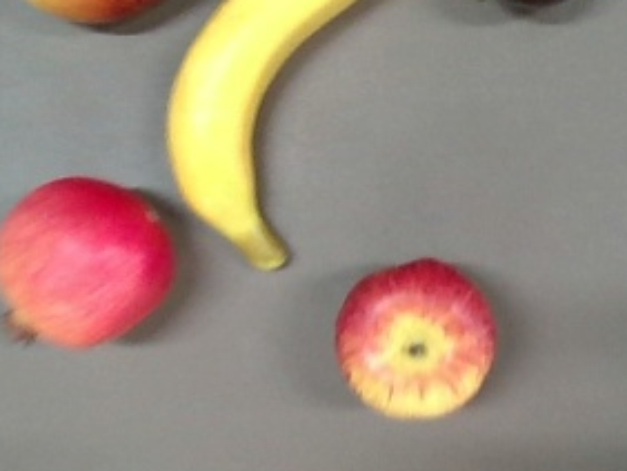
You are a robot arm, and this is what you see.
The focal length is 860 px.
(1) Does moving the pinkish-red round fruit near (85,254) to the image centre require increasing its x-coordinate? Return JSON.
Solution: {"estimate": "yes"}
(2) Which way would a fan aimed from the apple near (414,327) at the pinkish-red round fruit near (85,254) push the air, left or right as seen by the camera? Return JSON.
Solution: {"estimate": "left"}
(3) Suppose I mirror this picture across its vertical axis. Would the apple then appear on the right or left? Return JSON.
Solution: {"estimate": "left"}
